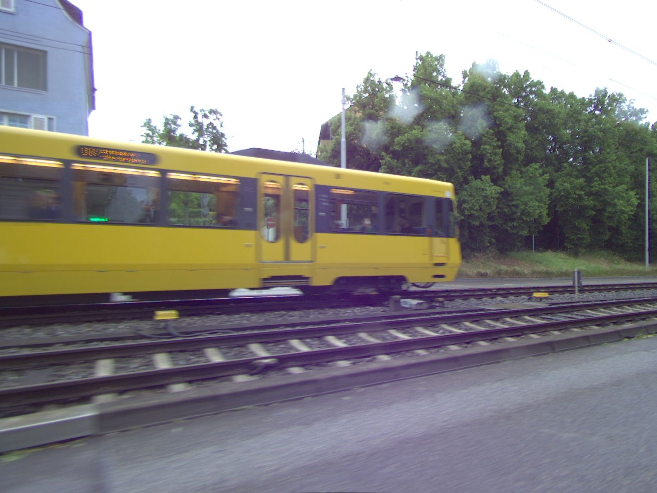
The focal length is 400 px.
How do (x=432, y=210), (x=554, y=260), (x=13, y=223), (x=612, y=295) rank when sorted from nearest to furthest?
(x=13, y=223)
(x=432, y=210)
(x=612, y=295)
(x=554, y=260)

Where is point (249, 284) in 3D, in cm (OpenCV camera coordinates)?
(-184, 87, 956)

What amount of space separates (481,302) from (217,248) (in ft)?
23.4

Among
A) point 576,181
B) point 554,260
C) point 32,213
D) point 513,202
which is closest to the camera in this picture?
point 32,213

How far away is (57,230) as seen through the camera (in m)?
7.79

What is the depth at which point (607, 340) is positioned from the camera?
670 centimetres

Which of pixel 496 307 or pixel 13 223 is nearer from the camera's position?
pixel 13 223

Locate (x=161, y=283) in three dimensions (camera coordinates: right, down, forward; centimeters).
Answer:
(-350, 75, 864)

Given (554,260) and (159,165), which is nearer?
(159,165)

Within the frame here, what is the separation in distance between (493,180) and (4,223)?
30.1 metres

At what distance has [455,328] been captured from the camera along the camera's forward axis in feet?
24.5

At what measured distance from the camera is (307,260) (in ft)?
33.1

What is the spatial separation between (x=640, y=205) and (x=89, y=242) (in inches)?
1908

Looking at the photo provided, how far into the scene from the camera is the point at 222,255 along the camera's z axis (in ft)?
30.1

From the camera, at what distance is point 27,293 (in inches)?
303

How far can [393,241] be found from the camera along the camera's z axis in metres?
11.3

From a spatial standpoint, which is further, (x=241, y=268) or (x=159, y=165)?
(x=241, y=268)

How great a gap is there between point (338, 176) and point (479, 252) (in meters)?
21.9

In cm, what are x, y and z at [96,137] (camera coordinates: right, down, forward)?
(-459, -208, 820)

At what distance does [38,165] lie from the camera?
31.3 feet

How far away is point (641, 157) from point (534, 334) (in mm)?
42321

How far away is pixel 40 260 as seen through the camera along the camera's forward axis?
763 cm

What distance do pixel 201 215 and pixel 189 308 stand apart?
205 centimetres
